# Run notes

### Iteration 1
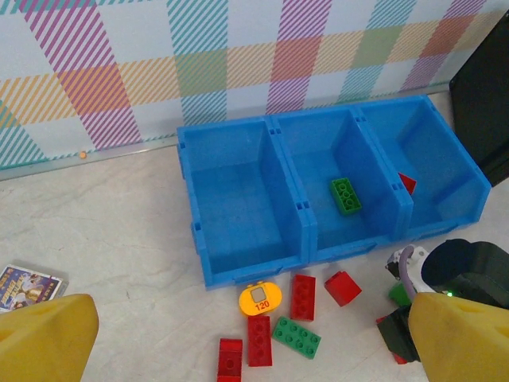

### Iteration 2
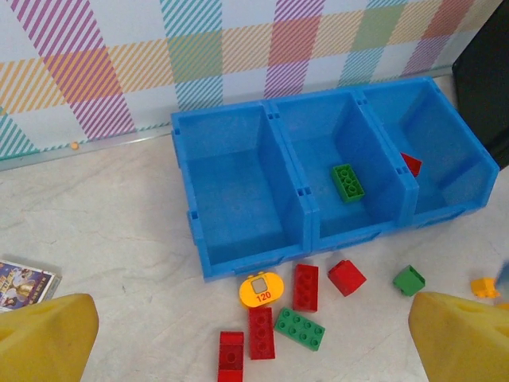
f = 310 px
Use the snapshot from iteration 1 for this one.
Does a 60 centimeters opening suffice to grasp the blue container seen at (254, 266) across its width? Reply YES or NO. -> YES
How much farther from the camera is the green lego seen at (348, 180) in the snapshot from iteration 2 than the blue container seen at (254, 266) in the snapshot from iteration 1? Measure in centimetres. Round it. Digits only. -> 9
